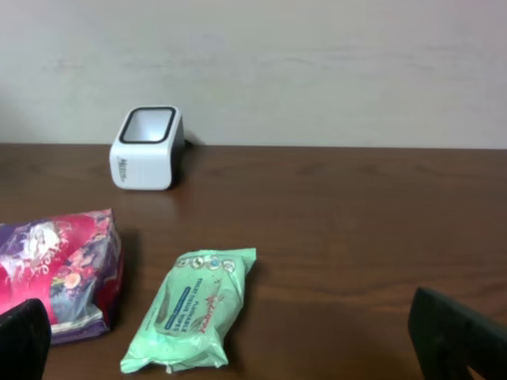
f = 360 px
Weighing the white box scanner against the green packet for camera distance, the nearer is the green packet.
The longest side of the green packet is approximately 10.7cm.
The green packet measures 6.4cm across.
